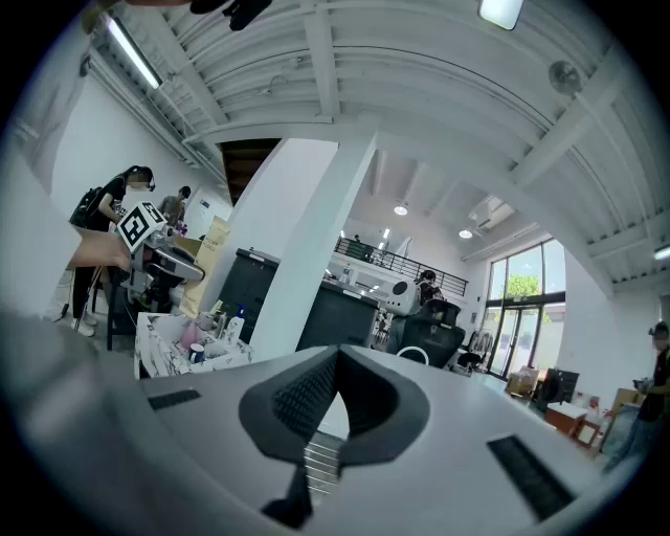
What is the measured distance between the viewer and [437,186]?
4.752 metres

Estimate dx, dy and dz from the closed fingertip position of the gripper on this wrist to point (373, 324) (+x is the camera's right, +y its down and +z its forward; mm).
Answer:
(276, 369, 1031)

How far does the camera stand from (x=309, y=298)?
94.9 centimetres

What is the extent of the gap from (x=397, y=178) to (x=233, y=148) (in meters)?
5.470

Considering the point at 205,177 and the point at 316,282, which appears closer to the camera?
the point at 316,282

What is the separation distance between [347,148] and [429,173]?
5062 mm

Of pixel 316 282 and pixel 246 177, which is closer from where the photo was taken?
pixel 316 282

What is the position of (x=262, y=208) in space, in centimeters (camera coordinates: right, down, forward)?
(-73.8, -58.1, 141.3)

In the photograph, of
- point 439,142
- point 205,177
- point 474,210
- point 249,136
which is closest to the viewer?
point 439,142

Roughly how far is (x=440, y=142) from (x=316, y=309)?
1671 millimetres

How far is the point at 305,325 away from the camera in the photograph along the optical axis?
105.4 centimetres

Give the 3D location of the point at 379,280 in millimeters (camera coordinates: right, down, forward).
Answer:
(1808, 518, 6659)

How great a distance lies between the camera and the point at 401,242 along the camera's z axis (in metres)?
6.817

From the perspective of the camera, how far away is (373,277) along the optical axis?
670.5 cm

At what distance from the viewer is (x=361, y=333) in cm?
109.0

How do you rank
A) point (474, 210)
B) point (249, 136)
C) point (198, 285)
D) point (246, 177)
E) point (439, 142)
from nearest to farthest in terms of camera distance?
point (198, 285) → point (439, 142) → point (249, 136) → point (246, 177) → point (474, 210)

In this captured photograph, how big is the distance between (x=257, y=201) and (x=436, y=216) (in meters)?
6.912

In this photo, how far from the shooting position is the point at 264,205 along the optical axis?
142.2 centimetres

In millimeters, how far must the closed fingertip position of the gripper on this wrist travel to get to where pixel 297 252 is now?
813

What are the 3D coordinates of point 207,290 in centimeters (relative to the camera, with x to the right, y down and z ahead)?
(-108.1, 18.8, 109.6)

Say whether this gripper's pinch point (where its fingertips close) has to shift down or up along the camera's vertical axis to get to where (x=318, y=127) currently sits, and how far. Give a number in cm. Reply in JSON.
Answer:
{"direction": "up", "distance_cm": 141.3}

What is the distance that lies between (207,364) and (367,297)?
96.3 centimetres

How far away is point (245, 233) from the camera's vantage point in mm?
1324

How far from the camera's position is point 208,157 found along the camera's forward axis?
6.909ft

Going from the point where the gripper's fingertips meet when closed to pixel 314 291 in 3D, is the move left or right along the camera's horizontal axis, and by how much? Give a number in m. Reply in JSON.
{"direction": "left", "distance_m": 0.141}

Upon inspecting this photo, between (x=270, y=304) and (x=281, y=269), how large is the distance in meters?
0.202

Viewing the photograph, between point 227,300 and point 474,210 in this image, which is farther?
point 474,210
